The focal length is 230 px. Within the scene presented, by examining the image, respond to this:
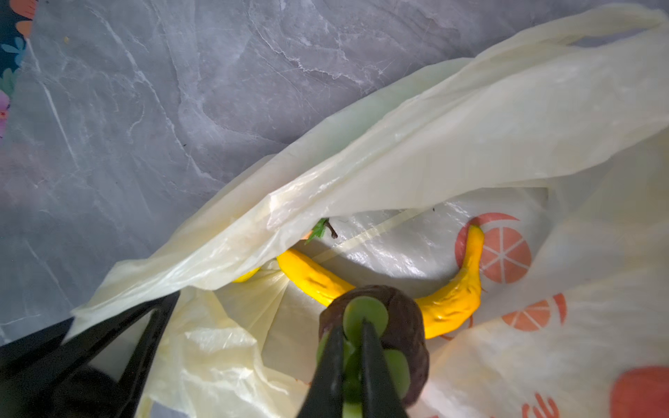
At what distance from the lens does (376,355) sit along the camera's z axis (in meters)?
0.071

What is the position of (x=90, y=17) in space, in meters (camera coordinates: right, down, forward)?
(-0.339, -0.227, 0.308)

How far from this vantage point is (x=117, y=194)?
11.22 inches

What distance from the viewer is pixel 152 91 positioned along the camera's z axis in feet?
0.932

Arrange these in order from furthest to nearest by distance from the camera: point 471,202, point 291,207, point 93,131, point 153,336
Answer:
point 93,131 → point 471,202 → point 153,336 → point 291,207

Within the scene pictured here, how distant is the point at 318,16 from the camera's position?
25.2cm

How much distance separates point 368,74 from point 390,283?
19.7 cm

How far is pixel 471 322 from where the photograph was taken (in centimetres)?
18.5

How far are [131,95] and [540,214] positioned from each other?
46.6 centimetres

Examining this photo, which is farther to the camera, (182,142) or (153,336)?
(182,142)

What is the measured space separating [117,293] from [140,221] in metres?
0.198

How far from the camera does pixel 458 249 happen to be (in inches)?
8.50

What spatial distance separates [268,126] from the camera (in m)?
0.255

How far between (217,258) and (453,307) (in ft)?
0.566

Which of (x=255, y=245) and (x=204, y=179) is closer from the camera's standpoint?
(x=255, y=245)

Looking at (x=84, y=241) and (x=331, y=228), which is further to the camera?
(x=84, y=241)

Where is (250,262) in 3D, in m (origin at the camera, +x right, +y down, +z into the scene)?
(-0.051, 0.029, 0.123)

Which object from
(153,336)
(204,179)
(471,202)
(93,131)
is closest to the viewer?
(153,336)

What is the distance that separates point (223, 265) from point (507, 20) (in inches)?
12.01

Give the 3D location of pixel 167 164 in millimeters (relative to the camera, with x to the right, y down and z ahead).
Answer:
(-213, -43, 275)

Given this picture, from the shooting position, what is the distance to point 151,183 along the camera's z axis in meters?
0.278

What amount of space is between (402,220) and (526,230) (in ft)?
0.351

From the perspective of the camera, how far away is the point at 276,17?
0.854 feet
